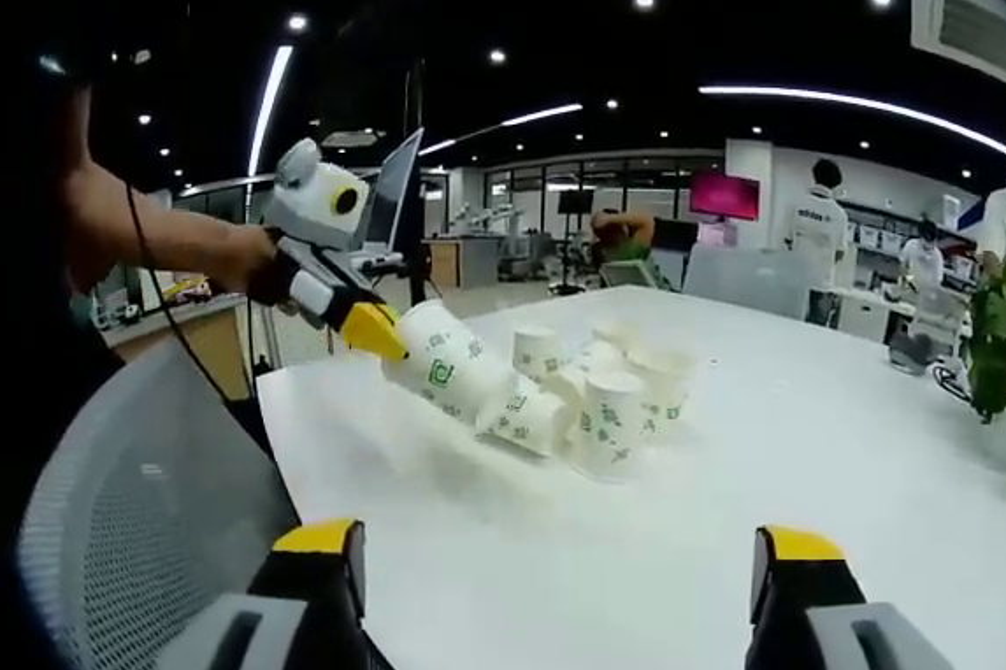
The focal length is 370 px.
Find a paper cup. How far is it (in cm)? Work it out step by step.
Position in the image: (525, 416)
Opposite edges: (514, 442), (540, 390)
Size in the image = sqrt((540 - 514)^2 + (442 - 390)^2) = 58 px
Real size: about 5.3 cm
Distance = focal length * real size / size in the image = 370 * 5.3 / 58 = 33.8 cm
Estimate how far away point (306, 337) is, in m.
2.860
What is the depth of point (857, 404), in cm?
43.6
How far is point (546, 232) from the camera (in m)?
5.356
